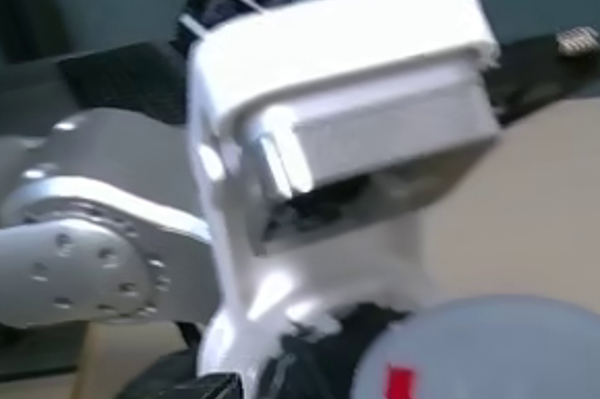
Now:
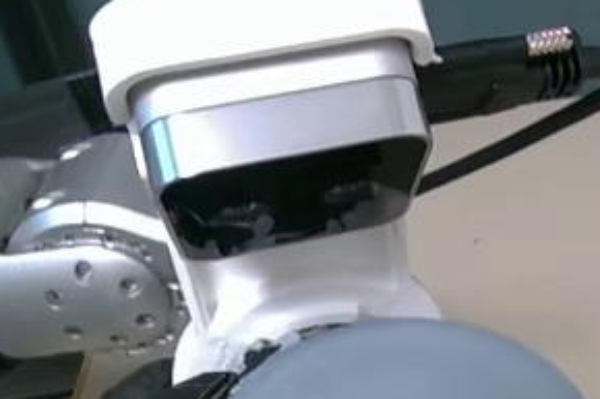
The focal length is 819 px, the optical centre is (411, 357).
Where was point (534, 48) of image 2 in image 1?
moved
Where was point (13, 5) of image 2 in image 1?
out of view
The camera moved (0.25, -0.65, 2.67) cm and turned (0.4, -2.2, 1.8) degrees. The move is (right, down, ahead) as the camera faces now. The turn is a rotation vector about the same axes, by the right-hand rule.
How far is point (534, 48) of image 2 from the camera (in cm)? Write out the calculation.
Same point in image 1: it moved, so can't triangulate
Depth by eye ≈ 15.9 cm
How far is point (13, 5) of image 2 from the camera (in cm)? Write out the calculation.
Same point in image 1: out of view, so can't triangulate
Depth by eye ≈ 111.5 cm
